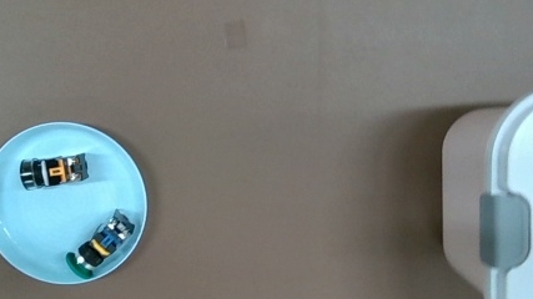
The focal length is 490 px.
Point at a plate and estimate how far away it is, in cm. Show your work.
Pixel: (38, 224)
Edge pixels: (64, 122), (64, 283)
Size in the image = 283 - 122 = 161 px
Real size ≈ 18.5 cm
Depth = focal length × real size / size in the image = 490 × 18.5 / 161 = 56.3 cm
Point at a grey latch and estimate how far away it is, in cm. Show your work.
Pixel: (507, 211)
Edge pixels: (505, 194), (505, 269)
Size in the image = 269 - 194 = 75 px
Real size ≈ 6.4 cm
Depth = focal length × real size / size in the image = 490 × 6.4 / 75 = 41.8 cm
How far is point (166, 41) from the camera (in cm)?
53.9
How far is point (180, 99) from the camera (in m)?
0.55
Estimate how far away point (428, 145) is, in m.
0.55
